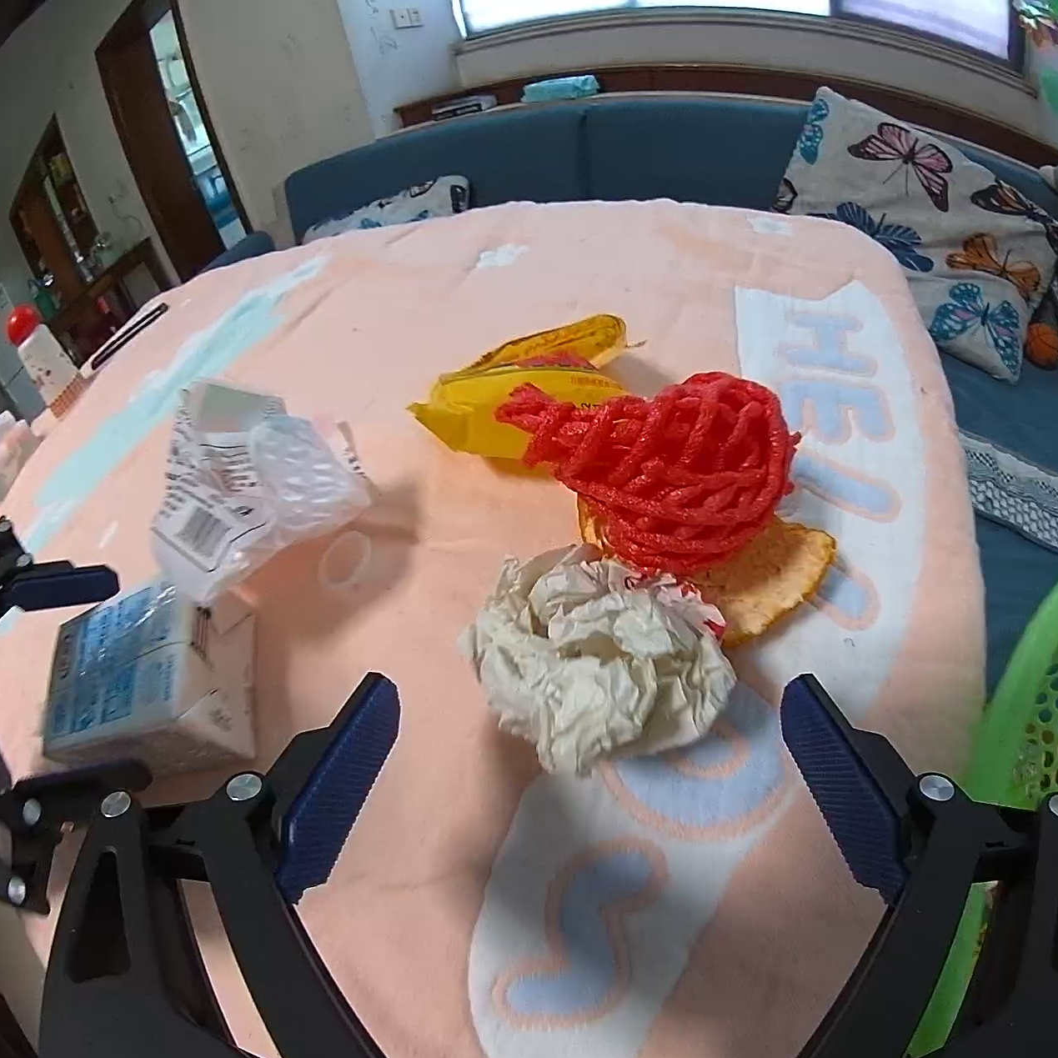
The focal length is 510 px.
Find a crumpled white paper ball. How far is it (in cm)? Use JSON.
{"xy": [599, 658], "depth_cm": 10.1}
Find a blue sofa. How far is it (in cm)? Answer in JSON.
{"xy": [585, 150], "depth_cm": 92.7}
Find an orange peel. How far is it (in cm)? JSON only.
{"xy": [777, 584], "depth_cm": 14.4}
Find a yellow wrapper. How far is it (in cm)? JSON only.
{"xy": [519, 391], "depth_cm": 13.0}
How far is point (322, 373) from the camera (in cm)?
27.5
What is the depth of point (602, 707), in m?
0.095
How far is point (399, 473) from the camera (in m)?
0.210
